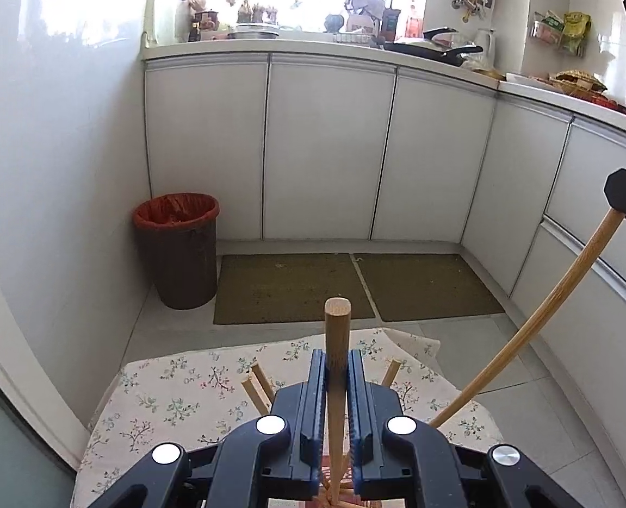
Question: depth of the floral-cloth desk at [165, 402]
Answer: 0.424 metres

Question: depth of the point at [432, 163]
Answer: 1.119 metres

Question: depth of the point at [517, 35]
Answer: 1.094 metres

Question: depth of the point at [144, 415]
Answer: 0.400 metres

